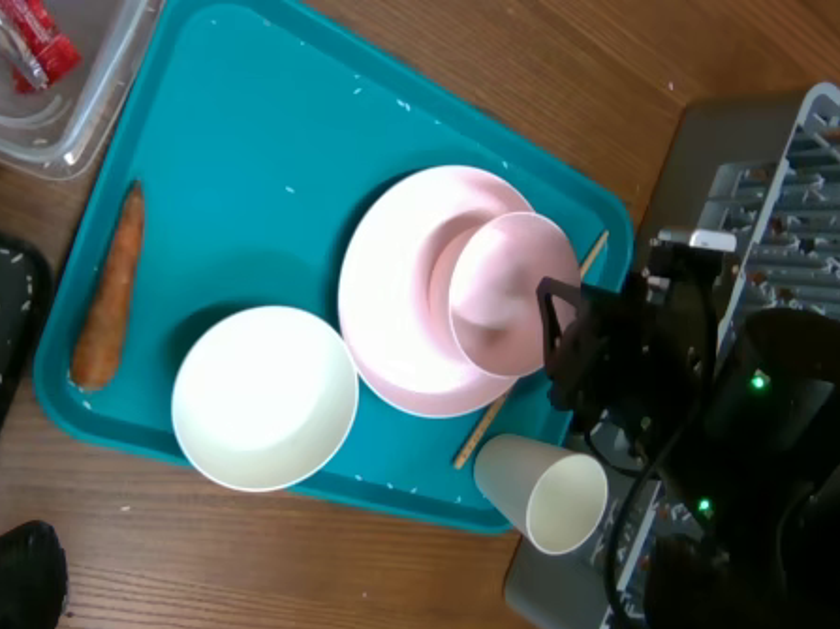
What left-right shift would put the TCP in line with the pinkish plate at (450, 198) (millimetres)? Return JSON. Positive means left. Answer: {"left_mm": -67}
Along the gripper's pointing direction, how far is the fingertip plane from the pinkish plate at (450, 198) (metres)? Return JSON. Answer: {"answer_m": 0.38}
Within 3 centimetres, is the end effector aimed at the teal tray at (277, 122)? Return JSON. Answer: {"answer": false}
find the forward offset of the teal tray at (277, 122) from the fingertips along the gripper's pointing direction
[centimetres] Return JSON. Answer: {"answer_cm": 35}
